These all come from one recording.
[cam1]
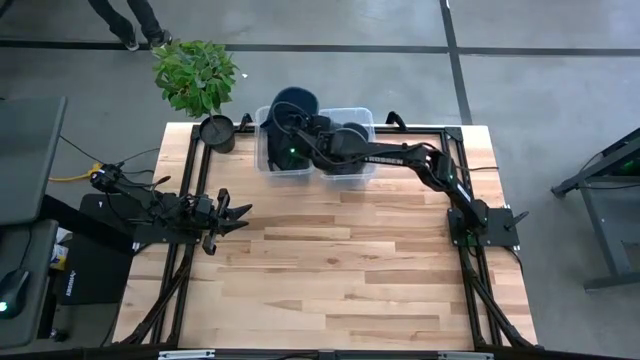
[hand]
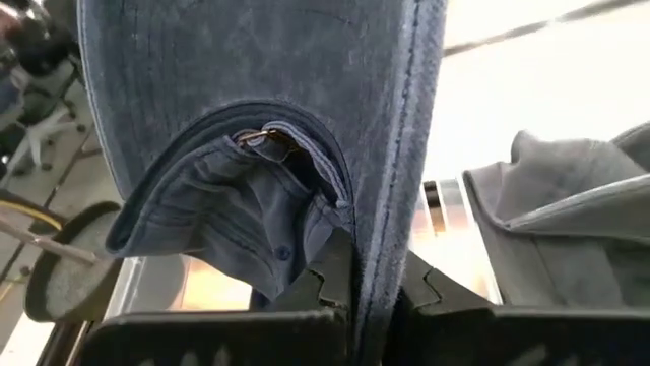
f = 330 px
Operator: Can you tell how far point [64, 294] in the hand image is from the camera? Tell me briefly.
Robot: Estimated at 0.307 m.
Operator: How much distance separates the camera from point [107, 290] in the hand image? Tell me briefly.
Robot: 0.290 m.
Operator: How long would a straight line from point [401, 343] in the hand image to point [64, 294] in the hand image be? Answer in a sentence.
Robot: It's about 0.364 m.
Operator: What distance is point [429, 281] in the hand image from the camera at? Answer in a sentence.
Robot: The camera is 0.069 m from point [429, 281] in the hand image.
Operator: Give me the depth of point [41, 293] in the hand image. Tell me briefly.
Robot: 0.320 m, roughly.
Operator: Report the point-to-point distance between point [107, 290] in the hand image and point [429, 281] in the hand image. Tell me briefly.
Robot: Straight line: 0.321 m.
